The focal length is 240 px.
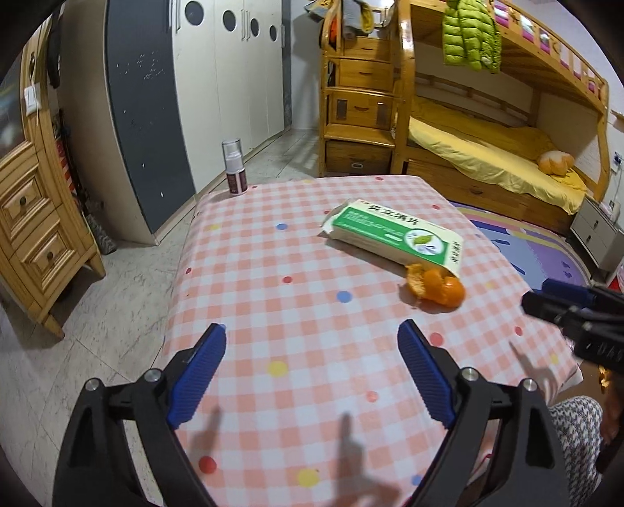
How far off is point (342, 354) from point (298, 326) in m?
0.046

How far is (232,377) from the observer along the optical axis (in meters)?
0.171

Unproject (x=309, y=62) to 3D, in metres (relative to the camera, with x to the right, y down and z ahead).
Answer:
(-0.014, -2.194, 1.939)

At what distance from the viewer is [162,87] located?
2.237 ft

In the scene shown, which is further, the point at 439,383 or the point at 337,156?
the point at 337,156

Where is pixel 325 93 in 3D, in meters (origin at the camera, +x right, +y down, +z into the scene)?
(0.079, -0.920, 1.060)

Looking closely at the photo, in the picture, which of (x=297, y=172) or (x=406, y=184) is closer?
(x=406, y=184)

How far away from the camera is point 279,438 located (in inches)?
5.36

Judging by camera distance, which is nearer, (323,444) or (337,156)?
(323,444)

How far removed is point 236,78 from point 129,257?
1285 millimetres

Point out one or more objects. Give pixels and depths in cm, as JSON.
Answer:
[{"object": "spray bottle", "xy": [234, 167], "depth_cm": 35.9}, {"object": "checked tablecloth", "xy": [296, 312], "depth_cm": 21.8}]

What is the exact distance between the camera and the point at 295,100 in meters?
2.265

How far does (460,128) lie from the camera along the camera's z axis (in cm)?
162.8

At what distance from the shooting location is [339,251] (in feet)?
0.923

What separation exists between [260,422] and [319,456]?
49 millimetres

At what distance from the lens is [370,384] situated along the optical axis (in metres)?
0.167

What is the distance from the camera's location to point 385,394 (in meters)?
0.159

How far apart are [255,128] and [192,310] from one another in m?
1.871
